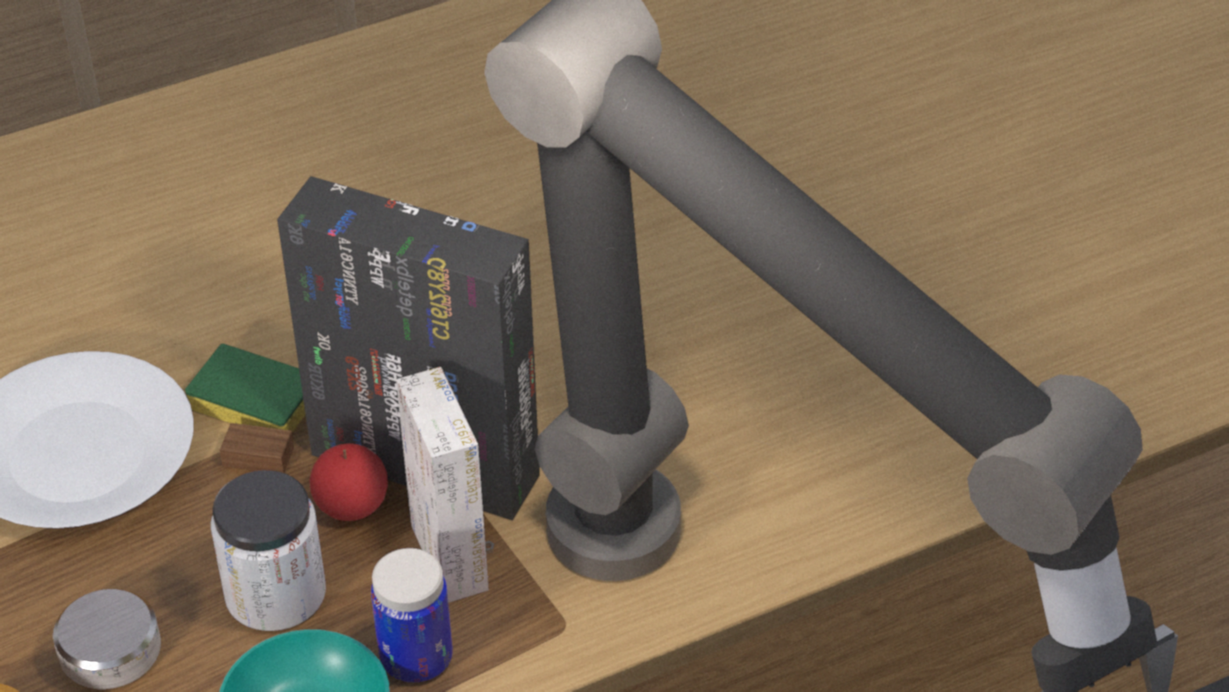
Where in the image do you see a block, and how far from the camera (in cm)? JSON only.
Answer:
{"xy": [256, 448], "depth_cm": 216.1}

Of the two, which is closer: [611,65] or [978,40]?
[611,65]

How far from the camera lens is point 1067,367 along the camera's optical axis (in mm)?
2255

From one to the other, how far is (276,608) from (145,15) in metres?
1.834

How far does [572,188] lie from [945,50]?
0.891 metres

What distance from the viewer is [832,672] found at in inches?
109.48

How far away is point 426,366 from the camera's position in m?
2.031

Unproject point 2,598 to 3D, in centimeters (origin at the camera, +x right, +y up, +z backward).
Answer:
(-52.5, -21.6, -207.4)

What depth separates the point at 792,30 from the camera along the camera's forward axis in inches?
102.87

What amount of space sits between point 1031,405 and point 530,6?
1.086 metres

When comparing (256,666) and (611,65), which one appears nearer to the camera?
(611,65)

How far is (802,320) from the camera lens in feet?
7.553

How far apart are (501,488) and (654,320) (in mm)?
283

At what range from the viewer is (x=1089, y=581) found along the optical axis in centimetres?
175.8

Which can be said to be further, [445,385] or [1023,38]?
[1023,38]

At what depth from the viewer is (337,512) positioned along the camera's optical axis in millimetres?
2100

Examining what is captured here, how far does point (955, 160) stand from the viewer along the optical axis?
2462mm

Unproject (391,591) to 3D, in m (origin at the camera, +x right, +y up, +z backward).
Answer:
(-0.179, -0.196, -1.936)

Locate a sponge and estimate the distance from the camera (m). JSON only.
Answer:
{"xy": [247, 390], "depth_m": 2.208}
